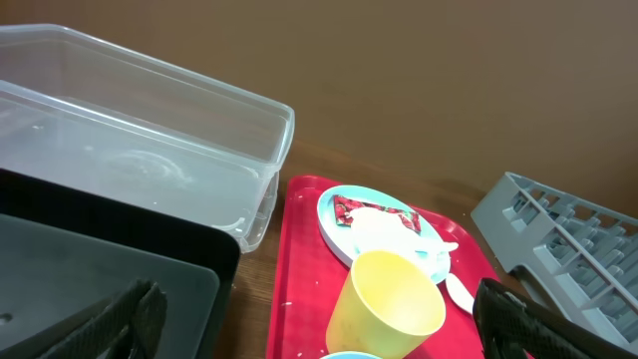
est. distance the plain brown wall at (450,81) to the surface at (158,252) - 521 mm.
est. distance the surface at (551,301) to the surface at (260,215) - 382 mm.
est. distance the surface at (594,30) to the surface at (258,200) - 602 mm.
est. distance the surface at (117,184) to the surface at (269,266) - 180 mm.
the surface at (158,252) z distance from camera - 286 mm.
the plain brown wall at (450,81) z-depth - 564 mm.
